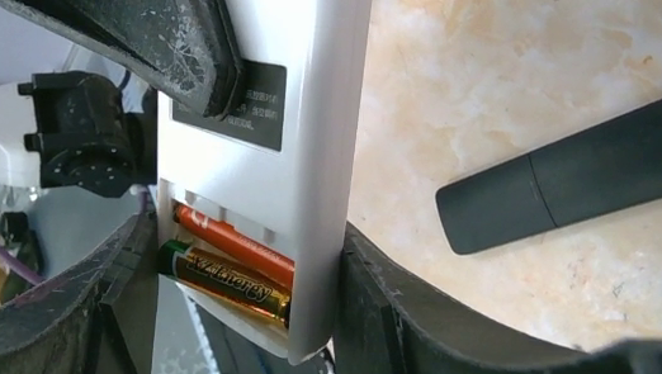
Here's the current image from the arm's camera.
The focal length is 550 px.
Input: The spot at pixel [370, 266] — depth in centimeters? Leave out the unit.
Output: 10.8
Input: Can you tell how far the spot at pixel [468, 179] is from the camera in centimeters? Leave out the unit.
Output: 30.4
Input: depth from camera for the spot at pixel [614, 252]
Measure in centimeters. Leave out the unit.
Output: 26.5
